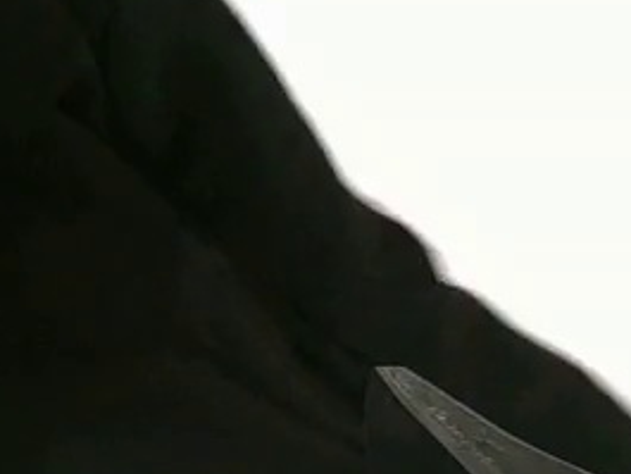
Question: Give the depth of the spot at pixel column 360, row 55 relative to the camera. In millimetres, please.
Answer: About 267 mm

Question: From this vantage point, how far off is the spot at pixel column 115, row 289 in millimetres?
Answer: About 267 mm

Question: In this picture, how far from the camera is the spot at pixel column 175, row 437 in millimetres?
Answer: About 285 mm

Question: How far does the camera sit from the spot at pixel column 41, row 201 in millimetres?
Answer: About 253 mm

Question: Please tell me the depth of the spot at pixel column 601, row 448 as seen from the camera. In millimetres, please.
Answer: About 332 mm

Question: Please determine how far apart the spot at pixel column 41, row 201 and the spot at pixel column 601, row 448 are. In millimetres, please.
Answer: About 206 mm

Question: Estimate depth: the spot at pixel column 189, row 15. In millimetres, please.
Answer: About 247 mm

Question: How far off is the spot at pixel column 32, row 17 from whoever took this picture in millimetres?
Answer: About 233 mm

